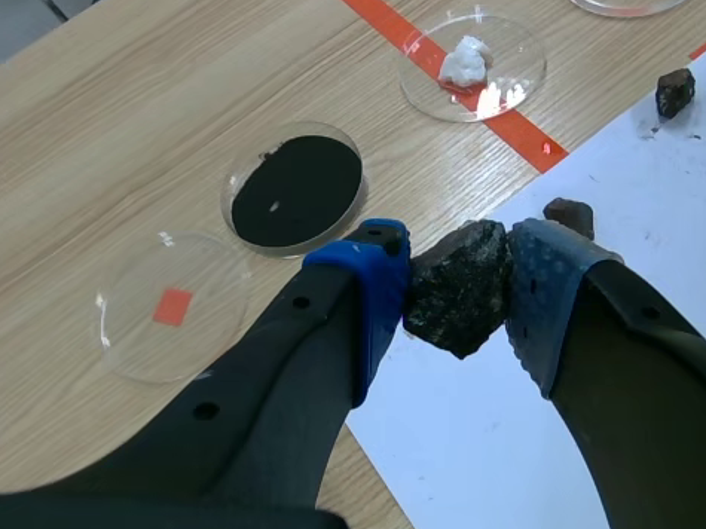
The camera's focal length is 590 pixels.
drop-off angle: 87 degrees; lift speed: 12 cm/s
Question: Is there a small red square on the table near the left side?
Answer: Yes, a small red square can be seen on the left, in the area of a clear round dish.

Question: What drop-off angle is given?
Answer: The drop-off angle given is 87 degrees.

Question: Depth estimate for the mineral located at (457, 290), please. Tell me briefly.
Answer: The depth is 13 centimetres.

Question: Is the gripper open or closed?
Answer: The gripper is partly open, with its fingers closed around a dark rock.

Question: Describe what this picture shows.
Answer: A two-fingered gripper holds a dark rock above a wooden table with white paper, other dark rocks, red tape and clear round dishes, one holding black material and another a white lump.

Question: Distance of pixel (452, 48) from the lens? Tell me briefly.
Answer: The depth is 37 centimetres.

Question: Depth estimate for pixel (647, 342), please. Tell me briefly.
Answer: About 9 centimetres from the camera.

